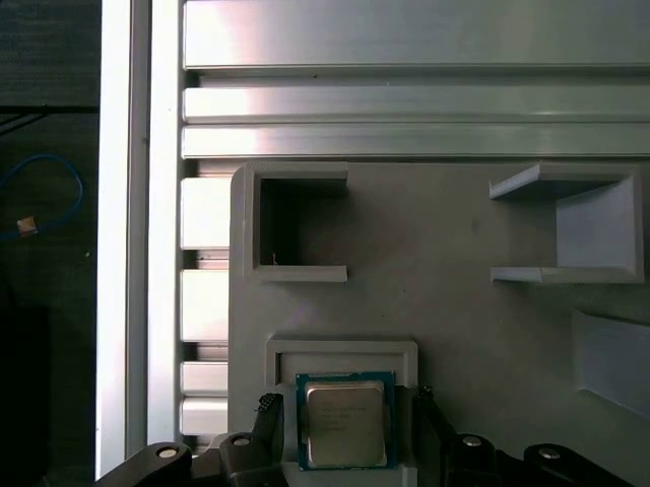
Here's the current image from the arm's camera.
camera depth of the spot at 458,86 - 17.5 centimeters
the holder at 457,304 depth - 16.5 centimeters
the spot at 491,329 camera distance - 16.5 centimeters
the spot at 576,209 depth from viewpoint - 15.2 centimeters
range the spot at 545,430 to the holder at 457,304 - 6.3 centimeters
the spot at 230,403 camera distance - 16.6 centimeters
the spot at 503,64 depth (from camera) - 17.4 centimeters
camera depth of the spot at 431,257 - 16.6 centimeters
